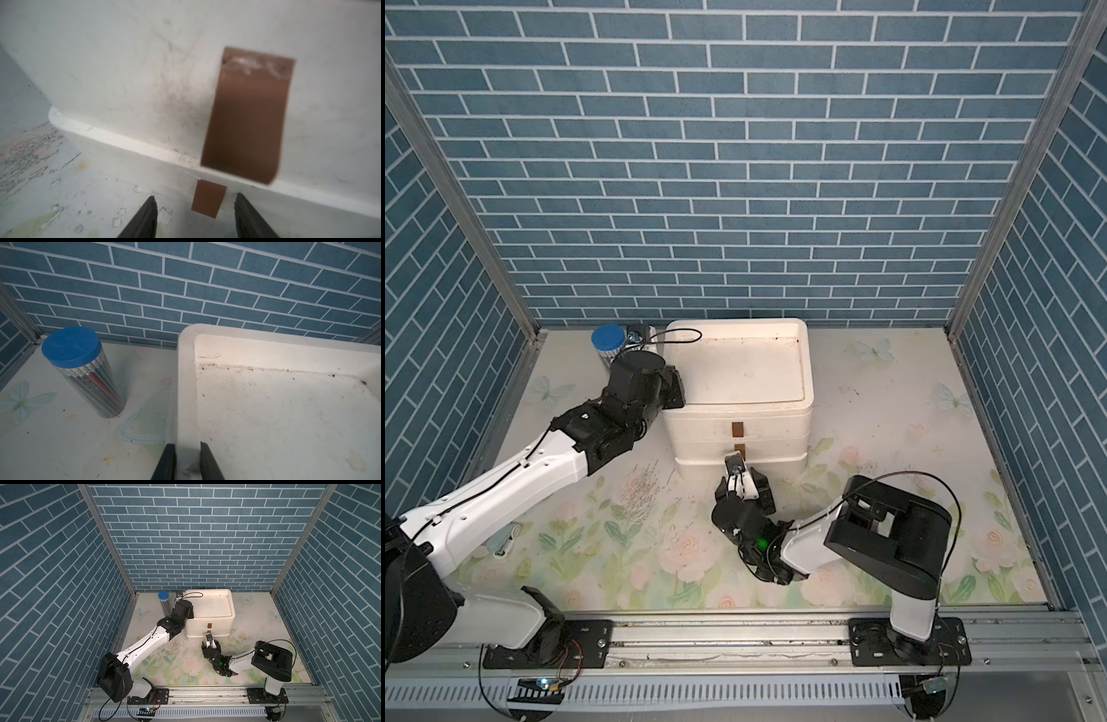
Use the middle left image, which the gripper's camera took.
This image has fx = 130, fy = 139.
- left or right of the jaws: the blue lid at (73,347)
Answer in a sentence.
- Horizontally, the blue lid at (73,347) is offset from the gripper to the left.
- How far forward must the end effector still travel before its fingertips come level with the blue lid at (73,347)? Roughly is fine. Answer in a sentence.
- In the pointing direction, the distance still to close between the jaws and the blue lid at (73,347) is 5 in.
